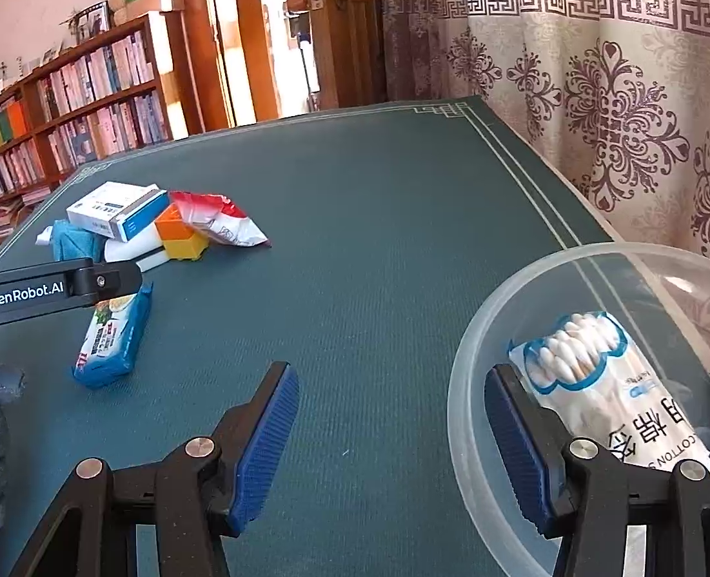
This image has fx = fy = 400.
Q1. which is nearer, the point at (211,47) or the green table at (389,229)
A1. green table at (389,229)

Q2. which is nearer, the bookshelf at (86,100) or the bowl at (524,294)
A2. bowl

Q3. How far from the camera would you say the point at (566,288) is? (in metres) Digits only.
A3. 0.208

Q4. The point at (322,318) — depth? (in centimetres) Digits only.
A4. 24.8

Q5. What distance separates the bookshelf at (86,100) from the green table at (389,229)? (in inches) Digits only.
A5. 66.8

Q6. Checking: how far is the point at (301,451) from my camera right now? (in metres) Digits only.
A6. 0.179

